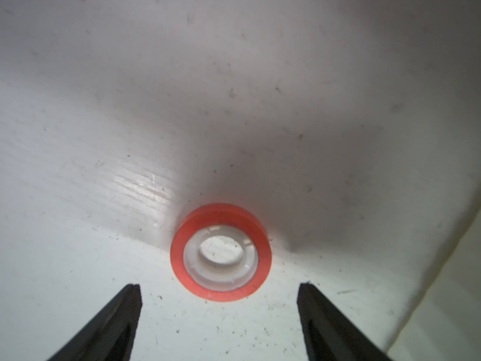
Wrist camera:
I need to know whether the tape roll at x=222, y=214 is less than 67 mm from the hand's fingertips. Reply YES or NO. YES
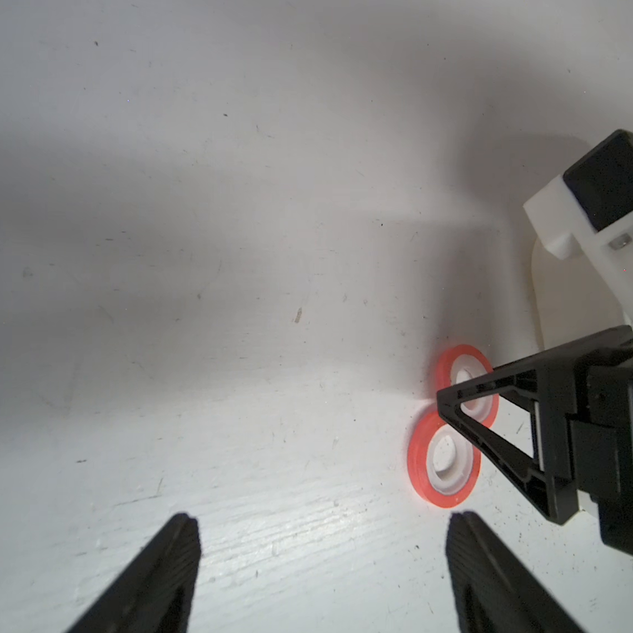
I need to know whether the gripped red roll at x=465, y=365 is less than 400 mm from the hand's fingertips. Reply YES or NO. YES
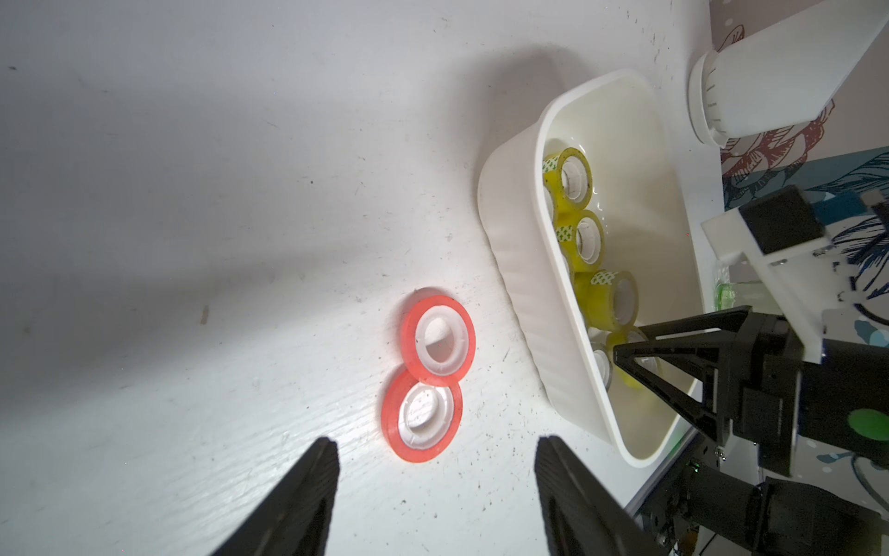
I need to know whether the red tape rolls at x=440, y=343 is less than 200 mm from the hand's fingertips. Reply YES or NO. YES
